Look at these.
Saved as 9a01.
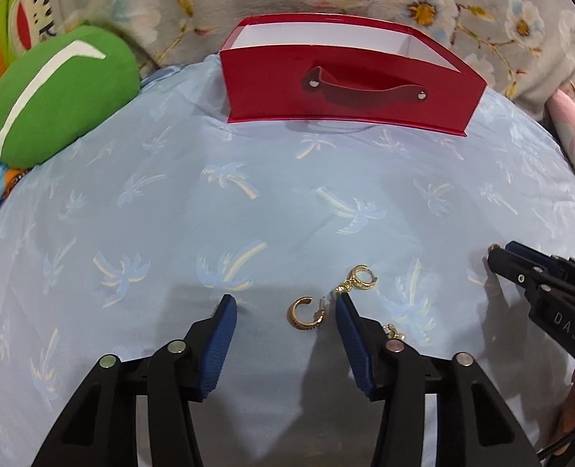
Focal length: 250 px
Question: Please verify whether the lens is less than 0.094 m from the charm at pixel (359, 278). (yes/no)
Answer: no

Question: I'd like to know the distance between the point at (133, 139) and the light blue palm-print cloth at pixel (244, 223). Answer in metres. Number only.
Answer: 0.218

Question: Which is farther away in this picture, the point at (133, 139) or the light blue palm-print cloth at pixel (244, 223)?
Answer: point at (133, 139)

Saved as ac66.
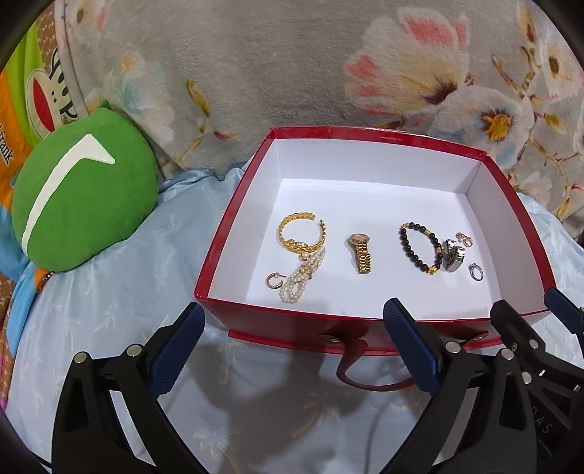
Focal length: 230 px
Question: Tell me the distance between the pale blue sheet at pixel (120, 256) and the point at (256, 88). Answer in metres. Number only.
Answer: 0.323

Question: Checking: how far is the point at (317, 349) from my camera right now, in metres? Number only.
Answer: 0.186

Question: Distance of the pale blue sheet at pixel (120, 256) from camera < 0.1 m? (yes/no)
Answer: no

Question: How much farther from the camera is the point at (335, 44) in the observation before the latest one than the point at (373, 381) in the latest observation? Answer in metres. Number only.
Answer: 0.202

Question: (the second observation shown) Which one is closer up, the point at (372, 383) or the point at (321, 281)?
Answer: point at (372, 383)

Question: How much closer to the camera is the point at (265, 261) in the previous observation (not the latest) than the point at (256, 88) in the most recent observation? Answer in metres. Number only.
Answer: 0.123

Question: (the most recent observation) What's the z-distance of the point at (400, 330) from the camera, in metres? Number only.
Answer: 0.085

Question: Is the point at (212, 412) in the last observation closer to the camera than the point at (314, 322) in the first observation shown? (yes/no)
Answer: no

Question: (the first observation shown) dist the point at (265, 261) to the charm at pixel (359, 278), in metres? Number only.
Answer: 0.055

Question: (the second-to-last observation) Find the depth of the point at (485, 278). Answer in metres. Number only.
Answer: 0.133

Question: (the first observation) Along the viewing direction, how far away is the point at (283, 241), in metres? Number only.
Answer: 0.154

